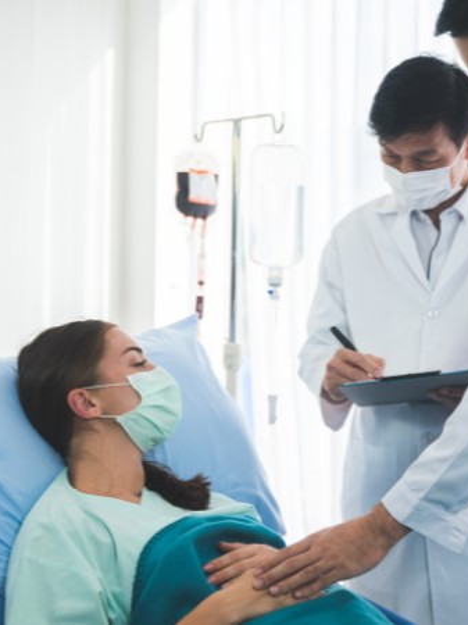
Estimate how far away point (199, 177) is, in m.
2.496
